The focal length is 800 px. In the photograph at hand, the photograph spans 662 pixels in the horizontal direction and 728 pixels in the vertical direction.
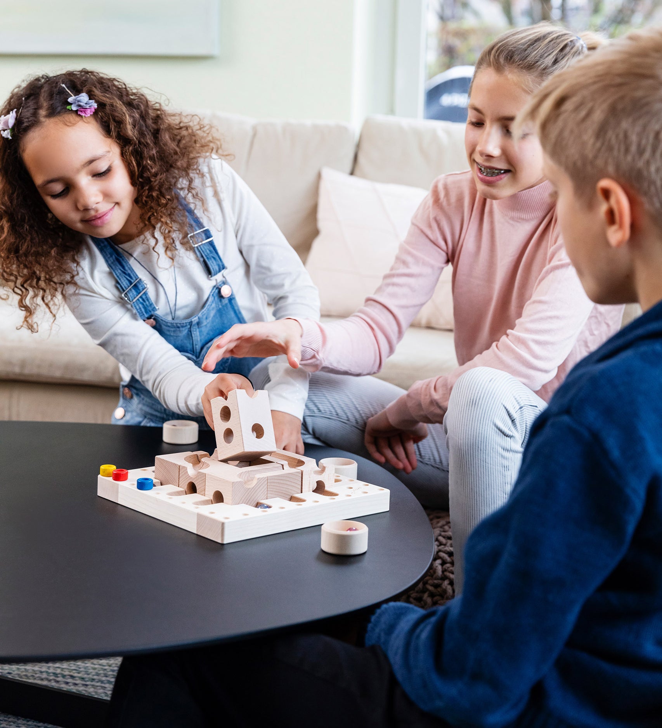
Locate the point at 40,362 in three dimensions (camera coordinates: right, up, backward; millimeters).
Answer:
(-709, 3, -1940)

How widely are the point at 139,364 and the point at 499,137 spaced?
70cm

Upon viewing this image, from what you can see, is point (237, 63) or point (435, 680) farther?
point (237, 63)

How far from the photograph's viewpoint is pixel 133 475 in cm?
94

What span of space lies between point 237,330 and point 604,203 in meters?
0.63

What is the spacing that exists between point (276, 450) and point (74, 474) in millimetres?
263

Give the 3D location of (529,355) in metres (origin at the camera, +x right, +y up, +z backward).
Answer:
(0.29, 0.01, -1.15)

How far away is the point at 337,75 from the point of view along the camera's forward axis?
8.34 ft

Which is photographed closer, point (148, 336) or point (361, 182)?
point (148, 336)

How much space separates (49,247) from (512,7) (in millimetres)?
1992

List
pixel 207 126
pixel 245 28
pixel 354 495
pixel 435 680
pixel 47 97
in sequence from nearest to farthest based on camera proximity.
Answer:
pixel 435 680 → pixel 354 495 → pixel 47 97 → pixel 207 126 → pixel 245 28

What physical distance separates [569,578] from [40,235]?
1.12m

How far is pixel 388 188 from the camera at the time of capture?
2.19 m

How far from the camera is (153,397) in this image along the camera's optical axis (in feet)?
4.85

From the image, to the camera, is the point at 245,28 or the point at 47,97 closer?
the point at 47,97

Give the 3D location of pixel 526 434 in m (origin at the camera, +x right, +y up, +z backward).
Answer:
(0.25, -0.09, -1.02)

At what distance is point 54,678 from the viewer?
46.3 inches

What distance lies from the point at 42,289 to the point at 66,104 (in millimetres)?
318

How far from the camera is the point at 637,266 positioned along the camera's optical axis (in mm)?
595

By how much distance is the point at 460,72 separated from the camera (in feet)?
9.18

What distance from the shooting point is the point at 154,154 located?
1355mm

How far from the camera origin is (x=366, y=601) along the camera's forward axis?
68cm

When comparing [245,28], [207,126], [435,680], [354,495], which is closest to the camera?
[435,680]
